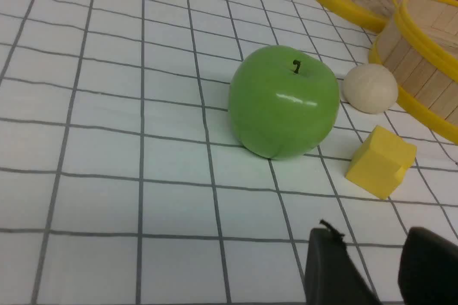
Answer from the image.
Input: If this photo were mirrored top-to-bottom, would the yellow cube at x=382, y=159 appear on the left or right of the green apple? Answer in JSON.
Output: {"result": "right"}
Input: Trimming one side off the image so that the yellow cube at x=382, y=159 is cut out, which side goes, the right or left? Answer in JSON.
Output: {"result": "right"}
Input: If y counts upward from the bottom of the image, does min(y of the yellow cube at x=382, y=159, y of the green apple) equal the y of the yellow cube at x=382, y=159? Answer in JSON.
Output: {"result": "yes"}
